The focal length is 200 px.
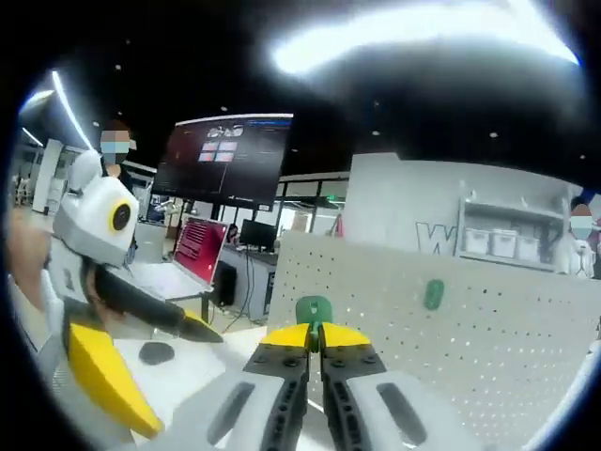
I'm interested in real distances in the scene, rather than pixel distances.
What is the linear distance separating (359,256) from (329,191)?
4.02 meters

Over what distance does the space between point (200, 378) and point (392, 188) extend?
298.0cm

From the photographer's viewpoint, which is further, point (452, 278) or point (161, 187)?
point (161, 187)

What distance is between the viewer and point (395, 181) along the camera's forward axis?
271.6cm

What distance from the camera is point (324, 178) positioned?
430.9cm

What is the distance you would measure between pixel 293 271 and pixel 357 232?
101.99 inches

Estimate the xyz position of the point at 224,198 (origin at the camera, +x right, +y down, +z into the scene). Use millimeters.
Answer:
(-293, -107, 614)

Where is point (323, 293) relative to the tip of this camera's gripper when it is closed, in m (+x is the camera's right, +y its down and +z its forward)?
(0.009, 0.059, 0.221)

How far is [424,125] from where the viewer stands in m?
1.96

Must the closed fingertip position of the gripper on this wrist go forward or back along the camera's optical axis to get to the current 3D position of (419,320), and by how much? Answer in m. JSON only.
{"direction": "forward", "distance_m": 0.110}

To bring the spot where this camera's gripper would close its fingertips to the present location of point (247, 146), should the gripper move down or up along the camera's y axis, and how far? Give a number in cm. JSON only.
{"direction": "up", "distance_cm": 34.7}

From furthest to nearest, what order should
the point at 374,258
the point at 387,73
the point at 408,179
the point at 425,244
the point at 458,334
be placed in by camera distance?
the point at 408,179 > the point at 425,244 > the point at 387,73 > the point at 374,258 > the point at 458,334

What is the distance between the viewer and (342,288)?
12.89 inches

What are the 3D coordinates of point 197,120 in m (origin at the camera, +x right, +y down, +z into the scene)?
(-0.496, -0.475, 0.657)

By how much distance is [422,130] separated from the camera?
2057mm

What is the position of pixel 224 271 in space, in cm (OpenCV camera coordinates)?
(-115.2, 53.4, 240.4)

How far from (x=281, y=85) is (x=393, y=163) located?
6.503 ft

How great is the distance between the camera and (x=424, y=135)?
2.13m

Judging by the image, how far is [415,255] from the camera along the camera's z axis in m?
0.26

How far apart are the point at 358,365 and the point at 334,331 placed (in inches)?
1.38

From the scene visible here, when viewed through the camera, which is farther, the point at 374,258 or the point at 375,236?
the point at 375,236

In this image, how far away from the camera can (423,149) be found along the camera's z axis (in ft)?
7.94

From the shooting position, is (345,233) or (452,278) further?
(345,233)

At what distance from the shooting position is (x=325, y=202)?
13.921 feet

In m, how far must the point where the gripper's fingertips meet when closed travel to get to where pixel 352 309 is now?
0.20

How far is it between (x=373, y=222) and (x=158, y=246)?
413.1 cm

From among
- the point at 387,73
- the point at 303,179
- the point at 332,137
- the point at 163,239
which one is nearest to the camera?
the point at 387,73
